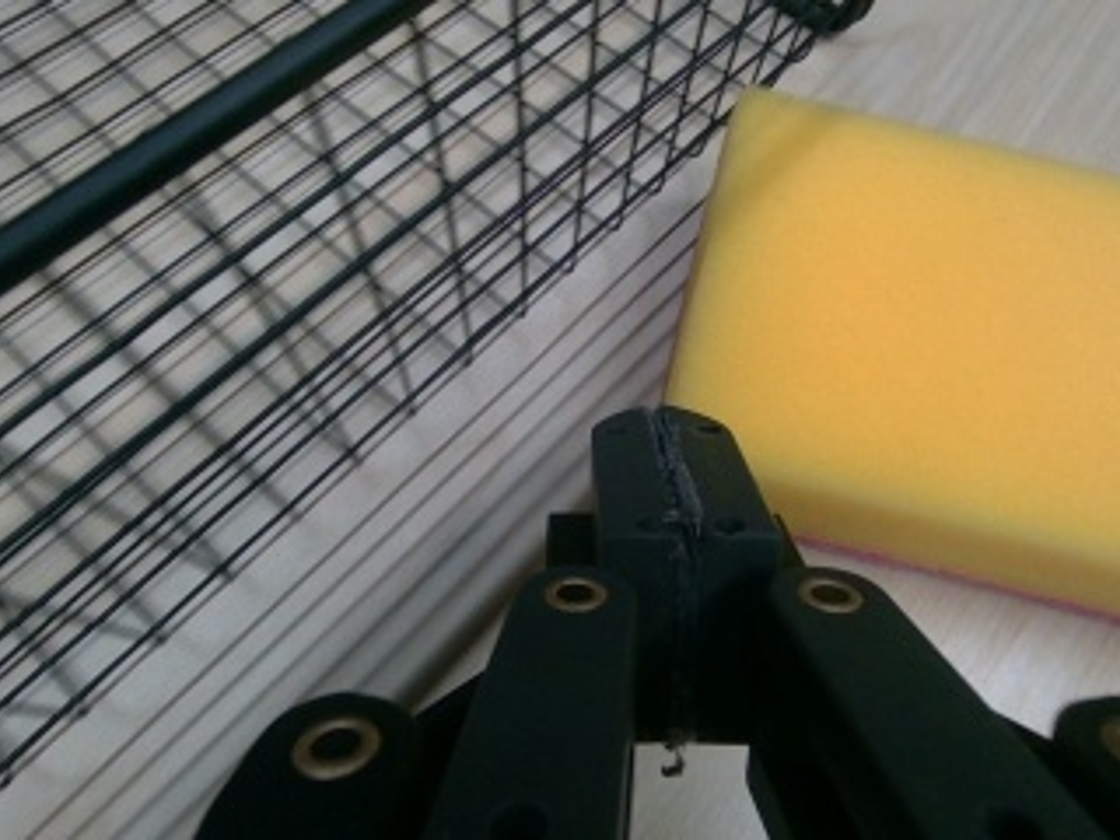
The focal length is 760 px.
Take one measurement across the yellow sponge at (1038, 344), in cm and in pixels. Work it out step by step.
True span ≈ 7.2 cm
Endpoints: (982, 577), (1080, 173)
Apparent span = √((1080 − 982)² + (577 − 173)²) = 416 px
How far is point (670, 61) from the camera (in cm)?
17.2
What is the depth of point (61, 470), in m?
0.127
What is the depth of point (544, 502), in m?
0.131
